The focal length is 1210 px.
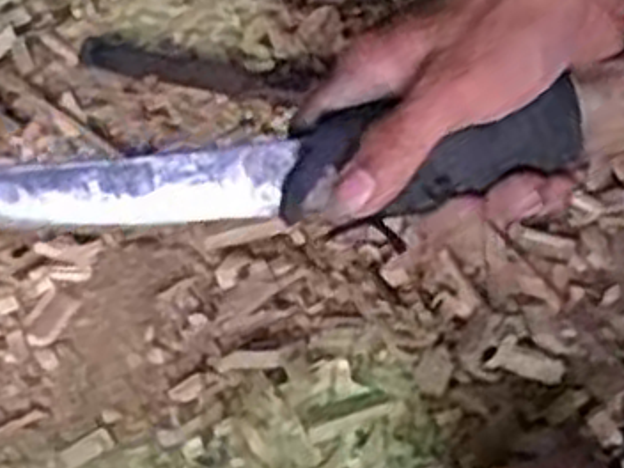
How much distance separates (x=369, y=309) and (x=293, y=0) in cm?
19.6

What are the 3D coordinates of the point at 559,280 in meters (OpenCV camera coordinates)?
(0.121, 0.023, 0.593)

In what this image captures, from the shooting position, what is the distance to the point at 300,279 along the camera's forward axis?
0.600 m

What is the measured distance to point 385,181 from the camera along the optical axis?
0.459 metres

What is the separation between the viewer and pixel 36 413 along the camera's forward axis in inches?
22.58

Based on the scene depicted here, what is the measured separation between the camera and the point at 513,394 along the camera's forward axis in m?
0.564

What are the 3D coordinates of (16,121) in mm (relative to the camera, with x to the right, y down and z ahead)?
(-160, -61, 653)

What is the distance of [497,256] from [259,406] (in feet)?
0.456

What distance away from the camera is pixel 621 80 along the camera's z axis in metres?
0.472

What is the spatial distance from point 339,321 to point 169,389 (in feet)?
0.286

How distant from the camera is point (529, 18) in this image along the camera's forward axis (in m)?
0.436

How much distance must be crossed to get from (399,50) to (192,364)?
204mm

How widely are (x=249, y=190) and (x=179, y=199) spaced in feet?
0.096

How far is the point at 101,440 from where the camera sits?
56.6 cm

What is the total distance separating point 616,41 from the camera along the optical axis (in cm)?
46.7

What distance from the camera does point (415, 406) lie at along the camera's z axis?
561 millimetres

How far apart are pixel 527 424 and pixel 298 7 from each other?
0.884 ft

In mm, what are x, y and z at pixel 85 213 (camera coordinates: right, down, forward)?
(-93, -9, 498)
